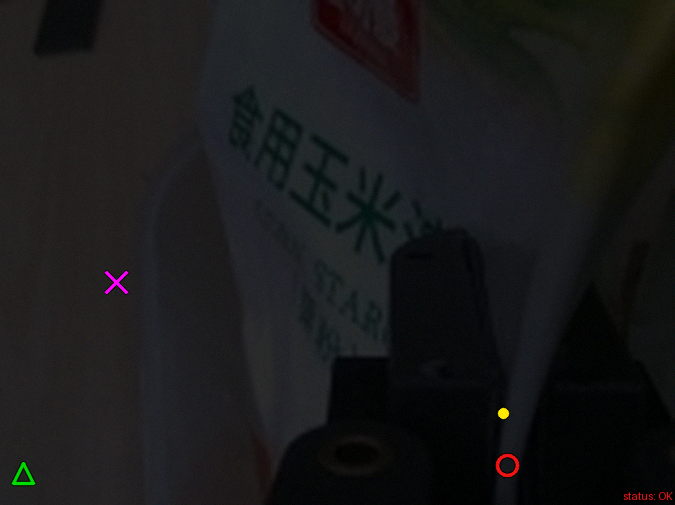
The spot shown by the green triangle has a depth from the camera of 253mm.
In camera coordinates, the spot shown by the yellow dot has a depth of 78mm.
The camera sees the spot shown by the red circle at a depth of 77mm.
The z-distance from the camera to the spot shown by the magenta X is 279mm.
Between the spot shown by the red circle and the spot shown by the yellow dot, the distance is 4mm.
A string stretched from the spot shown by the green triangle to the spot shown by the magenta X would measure 60mm.
